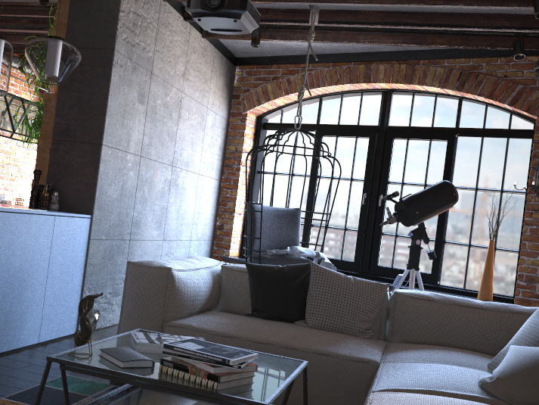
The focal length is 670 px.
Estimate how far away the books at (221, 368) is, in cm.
226.6
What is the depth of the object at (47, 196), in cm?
465.6
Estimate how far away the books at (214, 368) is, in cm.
224.7
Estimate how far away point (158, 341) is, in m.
2.62
